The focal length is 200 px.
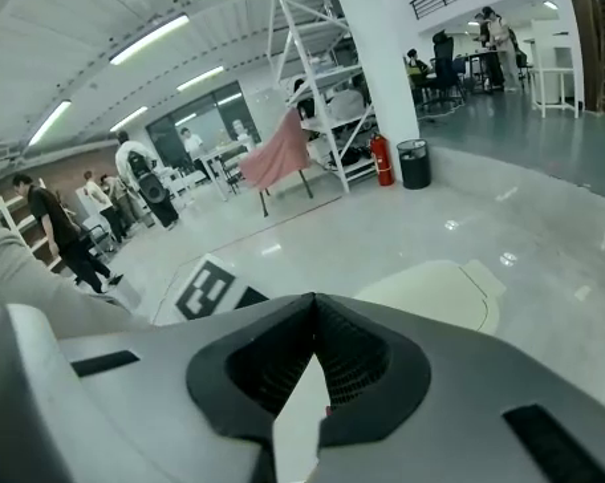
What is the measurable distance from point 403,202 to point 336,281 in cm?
75.6

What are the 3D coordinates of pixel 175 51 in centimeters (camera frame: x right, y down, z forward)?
(-238.3, -321.4, 225.0)

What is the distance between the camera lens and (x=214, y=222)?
7.776 ft

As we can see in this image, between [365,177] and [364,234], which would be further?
[365,177]

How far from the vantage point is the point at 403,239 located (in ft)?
3.348

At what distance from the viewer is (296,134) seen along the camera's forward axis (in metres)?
1.604

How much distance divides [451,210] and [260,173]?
1535mm

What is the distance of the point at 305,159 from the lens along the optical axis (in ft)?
5.750

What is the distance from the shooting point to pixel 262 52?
3168mm

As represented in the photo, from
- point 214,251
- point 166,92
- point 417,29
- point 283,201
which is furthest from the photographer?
point 417,29

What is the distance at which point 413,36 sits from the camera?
3.881m

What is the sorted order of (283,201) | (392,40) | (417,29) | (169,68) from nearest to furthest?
(392,40), (283,201), (169,68), (417,29)

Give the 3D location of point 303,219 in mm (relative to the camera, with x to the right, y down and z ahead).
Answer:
(4, -176, 1620)

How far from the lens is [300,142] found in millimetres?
1663

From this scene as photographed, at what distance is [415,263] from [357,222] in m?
0.523

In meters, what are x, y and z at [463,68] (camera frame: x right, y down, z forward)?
(2.659, -2.715, 1.893)

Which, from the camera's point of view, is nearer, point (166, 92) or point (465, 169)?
point (465, 169)

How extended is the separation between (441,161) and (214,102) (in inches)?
182.97

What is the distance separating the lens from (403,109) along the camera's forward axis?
1.161 m

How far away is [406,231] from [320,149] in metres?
1.557

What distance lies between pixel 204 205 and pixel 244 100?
2579mm

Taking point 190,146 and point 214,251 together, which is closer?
point 214,251

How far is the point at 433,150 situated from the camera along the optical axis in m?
1.144
